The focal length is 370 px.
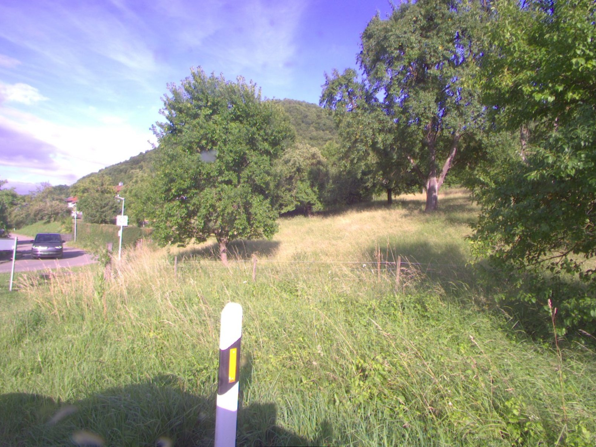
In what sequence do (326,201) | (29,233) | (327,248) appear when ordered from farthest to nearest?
(29,233), (326,201), (327,248)

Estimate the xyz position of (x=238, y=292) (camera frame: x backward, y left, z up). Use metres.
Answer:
(-6.78, 1.10, -1.23)

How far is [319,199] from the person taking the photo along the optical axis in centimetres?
3574

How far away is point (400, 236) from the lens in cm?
1830

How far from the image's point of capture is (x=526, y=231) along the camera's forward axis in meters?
4.35

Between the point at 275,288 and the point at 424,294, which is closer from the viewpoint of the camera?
the point at 424,294

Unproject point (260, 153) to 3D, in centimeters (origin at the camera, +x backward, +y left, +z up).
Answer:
(-1473, 151, 271)

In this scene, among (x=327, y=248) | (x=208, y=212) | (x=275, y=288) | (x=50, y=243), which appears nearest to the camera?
(x=275, y=288)

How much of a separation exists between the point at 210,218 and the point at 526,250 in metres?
12.8

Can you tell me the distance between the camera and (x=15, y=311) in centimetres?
775

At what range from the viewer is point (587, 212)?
4689 millimetres

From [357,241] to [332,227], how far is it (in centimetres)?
843

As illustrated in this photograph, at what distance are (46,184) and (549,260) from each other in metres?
85.2

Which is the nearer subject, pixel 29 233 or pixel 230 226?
pixel 230 226

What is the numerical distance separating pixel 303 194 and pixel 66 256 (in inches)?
823

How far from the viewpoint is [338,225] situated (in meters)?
26.4

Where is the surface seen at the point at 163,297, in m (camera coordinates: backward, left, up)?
(-7.48, 2.77, -1.45)

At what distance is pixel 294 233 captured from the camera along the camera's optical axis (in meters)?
29.6

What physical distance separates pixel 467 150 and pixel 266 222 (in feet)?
77.8

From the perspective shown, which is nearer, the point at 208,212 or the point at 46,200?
the point at 208,212

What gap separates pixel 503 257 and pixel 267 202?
34.2 feet

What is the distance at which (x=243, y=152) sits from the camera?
13234 mm

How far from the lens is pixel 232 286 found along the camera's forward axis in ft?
25.6
